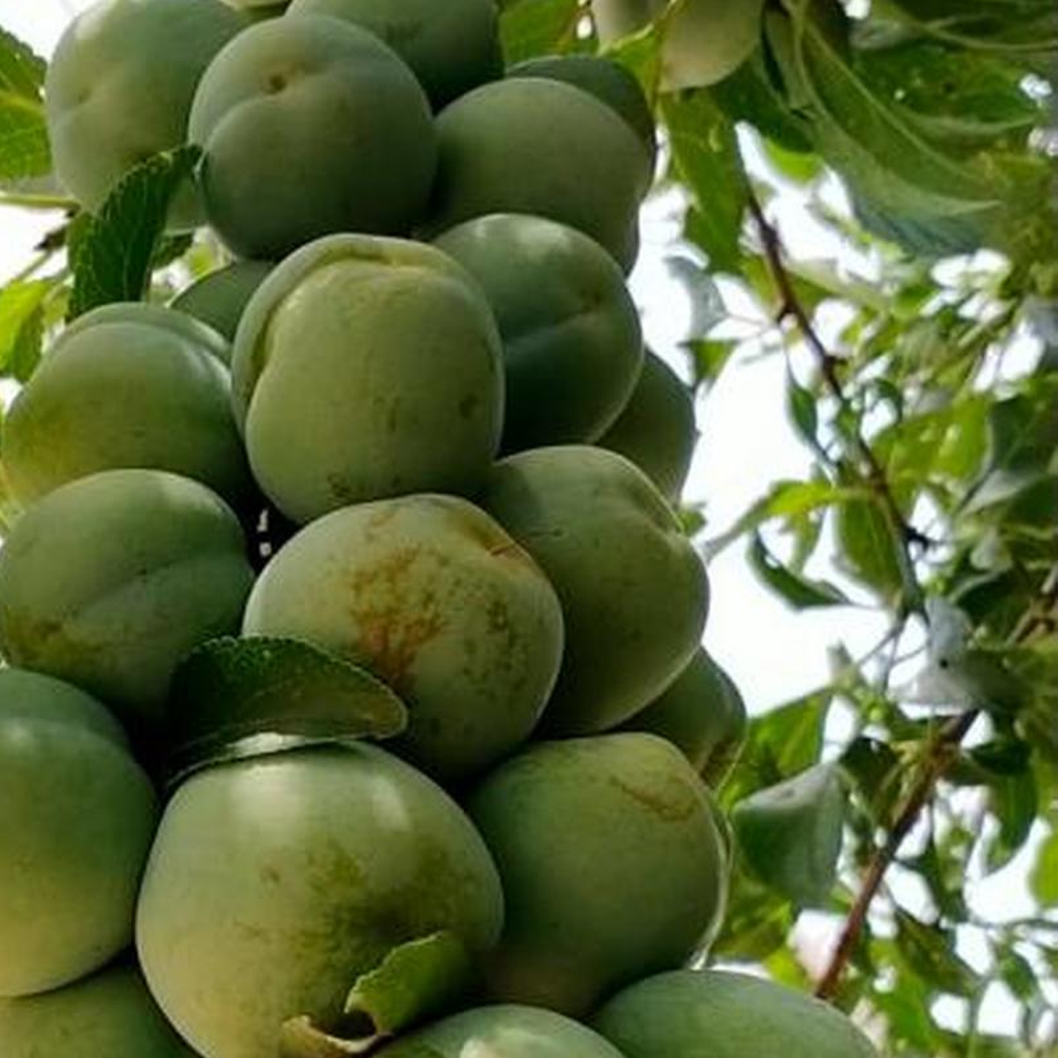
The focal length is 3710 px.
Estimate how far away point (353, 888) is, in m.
0.36
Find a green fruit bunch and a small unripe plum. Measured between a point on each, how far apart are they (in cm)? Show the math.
Green fruit bunch: at (399, 552), depth: about 38.7 cm
Small unripe plum: at (300, 892), depth: about 36.3 cm
Difference across the image: about 3.6 cm
Depth difference = 38.7 - 36.3 = 2.4 cm
Total distance = sqrt(difference across the image^2 + depth difference^2) = sqrt(3.6^2 + 2.4^2) = 4.3 cm
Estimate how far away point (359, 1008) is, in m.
0.36
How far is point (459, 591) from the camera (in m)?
0.38
